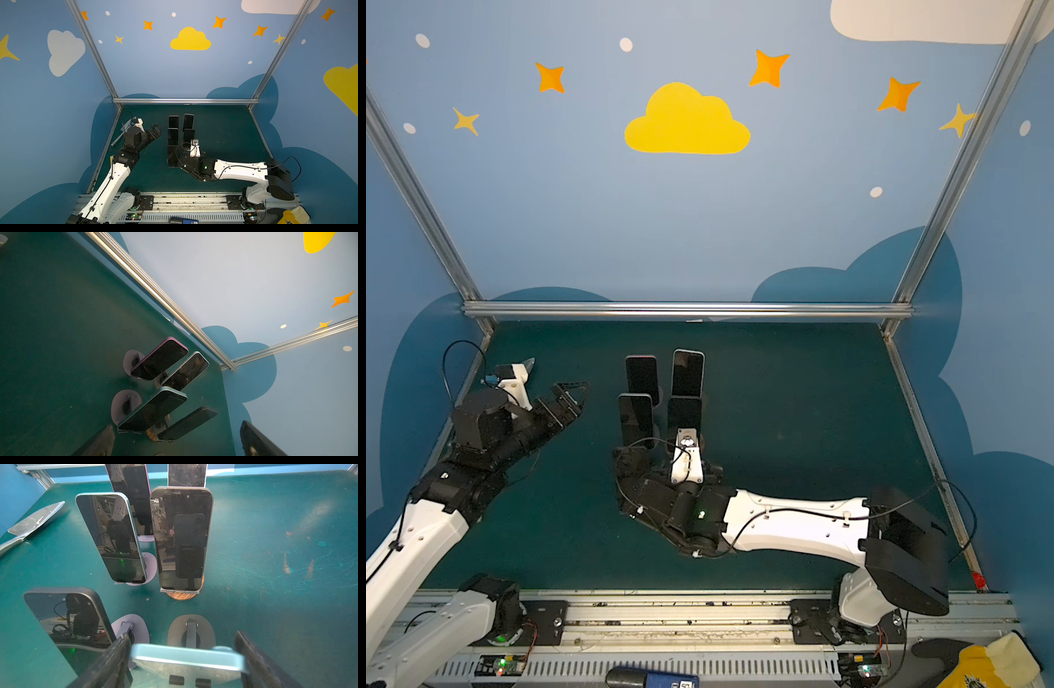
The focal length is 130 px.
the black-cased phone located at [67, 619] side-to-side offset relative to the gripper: Left by 104 mm.
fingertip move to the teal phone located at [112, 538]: Left by 100 mm; up by 38 mm; forward by 127 mm.
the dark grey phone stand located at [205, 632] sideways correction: Right by 46 mm.
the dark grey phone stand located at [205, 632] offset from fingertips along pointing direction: 87 mm.
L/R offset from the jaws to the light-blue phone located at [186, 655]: Right by 4 mm.
